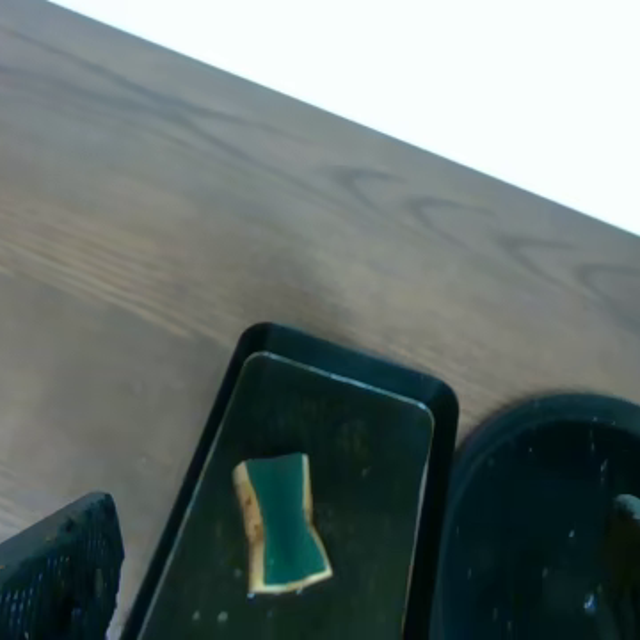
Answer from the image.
The true width of the sponge is 0.046 m.
